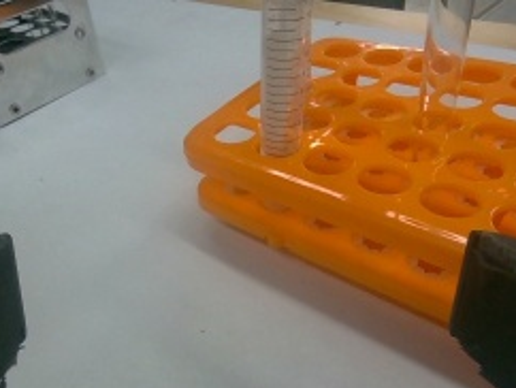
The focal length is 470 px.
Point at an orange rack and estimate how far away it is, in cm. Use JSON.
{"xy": [500, 160], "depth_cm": 16.1}
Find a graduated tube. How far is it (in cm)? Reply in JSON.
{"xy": [282, 73], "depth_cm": 15.9}
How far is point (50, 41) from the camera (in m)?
0.337
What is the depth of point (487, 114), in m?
0.181
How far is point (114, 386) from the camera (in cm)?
17.3
